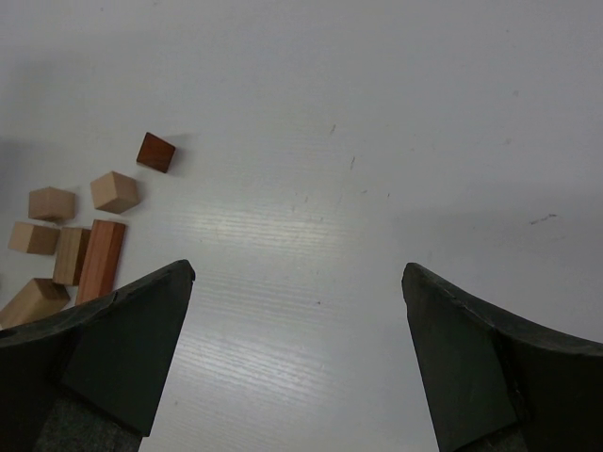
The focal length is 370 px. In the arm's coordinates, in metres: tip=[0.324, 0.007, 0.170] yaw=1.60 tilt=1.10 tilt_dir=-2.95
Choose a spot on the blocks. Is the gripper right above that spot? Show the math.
Blocks: at (114, 192)
Going straight down, the gripper lands at: (365, 284)
Offset right in the image ≈ -0.235 m
Offset up in the image ≈ 0.089 m
Image right, in the arm's axes = (cos(yaw), sin(yaw)) = (cos(1.60), sin(1.60)) = (-0.029, 1.000)
Image up, in the arm's axes = (-sin(yaw), cos(yaw)) = (-1.000, -0.029)
Move = offset right × image right + offset up × image up = -0.235 × (-0.029, 1.000) + 0.089 × (-1.000, -0.029) = (-0.082, -0.238) m
Target = tip + move = (0.324, 0.007) + (-0.082, -0.238) = (0.242, -0.231) m
Distance to move = √((-0.082)² + (-0.238)²) = 0.252 m
Lined up (within 0.02 m)? 0.252 ≥ 0.02, so no
